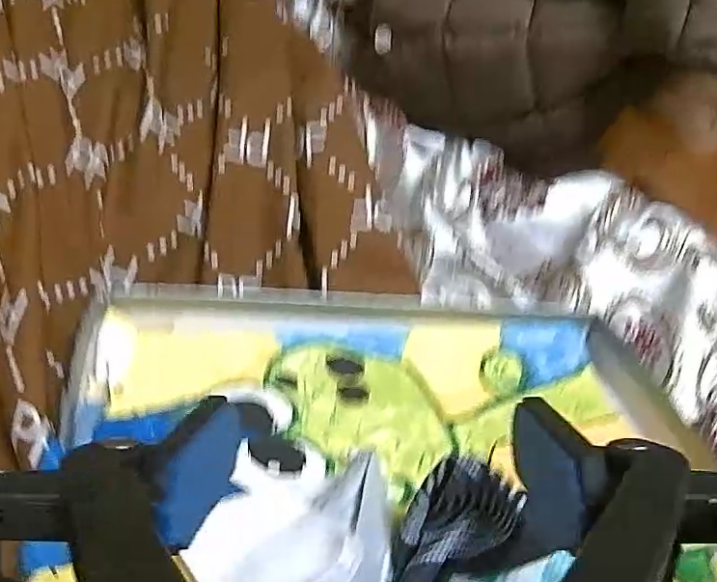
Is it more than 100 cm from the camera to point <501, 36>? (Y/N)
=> N
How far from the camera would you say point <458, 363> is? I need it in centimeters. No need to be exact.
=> ~49 cm
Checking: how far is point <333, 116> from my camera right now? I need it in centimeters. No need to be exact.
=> ~53 cm
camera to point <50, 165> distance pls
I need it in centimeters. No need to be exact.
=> ~43 cm
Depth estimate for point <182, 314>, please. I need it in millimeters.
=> ~458 mm
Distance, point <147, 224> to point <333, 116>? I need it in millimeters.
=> ~163 mm
